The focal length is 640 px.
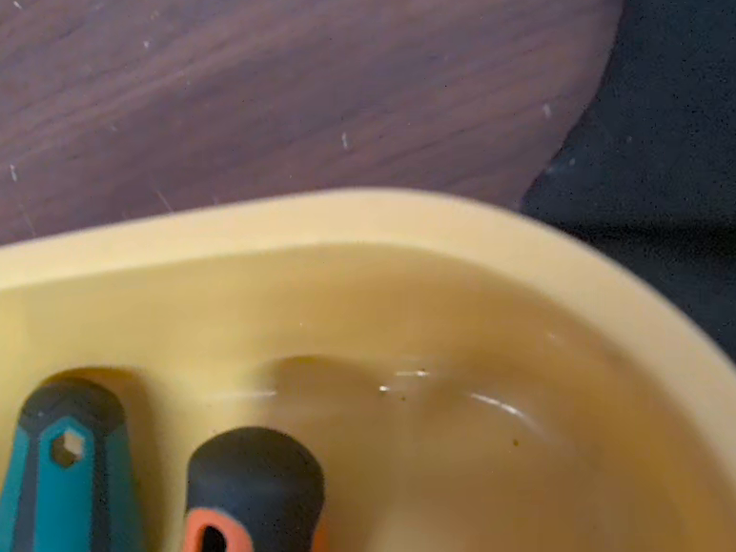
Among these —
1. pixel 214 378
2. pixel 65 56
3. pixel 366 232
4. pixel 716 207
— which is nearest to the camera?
pixel 366 232

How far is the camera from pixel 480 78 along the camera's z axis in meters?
0.15

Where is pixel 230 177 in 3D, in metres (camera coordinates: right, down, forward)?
(-0.034, -0.022, 0.160)

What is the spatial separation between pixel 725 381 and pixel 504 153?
0.275 feet

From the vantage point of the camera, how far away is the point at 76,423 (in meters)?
0.12

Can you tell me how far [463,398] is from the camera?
0.419ft

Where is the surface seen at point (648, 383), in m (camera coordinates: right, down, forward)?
(0.029, 0.011, 0.070)

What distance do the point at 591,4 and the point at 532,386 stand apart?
7.4 centimetres

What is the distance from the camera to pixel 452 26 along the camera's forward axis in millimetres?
151

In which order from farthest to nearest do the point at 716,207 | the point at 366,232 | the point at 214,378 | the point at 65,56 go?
the point at 65,56, the point at 214,378, the point at 716,207, the point at 366,232

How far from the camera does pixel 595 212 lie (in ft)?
0.40

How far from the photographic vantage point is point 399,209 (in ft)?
0.24

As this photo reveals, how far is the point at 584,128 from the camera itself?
0.13m

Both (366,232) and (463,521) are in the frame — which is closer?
(366,232)

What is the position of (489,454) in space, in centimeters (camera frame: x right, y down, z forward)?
(2.3, 3.3, 12.5)

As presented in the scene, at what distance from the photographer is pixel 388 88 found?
0.15 metres

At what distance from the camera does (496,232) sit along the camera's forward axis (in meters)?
0.07

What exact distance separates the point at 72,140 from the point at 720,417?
6.65 inches

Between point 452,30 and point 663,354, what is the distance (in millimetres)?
102

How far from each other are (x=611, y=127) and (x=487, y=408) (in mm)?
52

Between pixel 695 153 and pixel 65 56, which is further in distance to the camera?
pixel 65 56

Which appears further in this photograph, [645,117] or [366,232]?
[645,117]
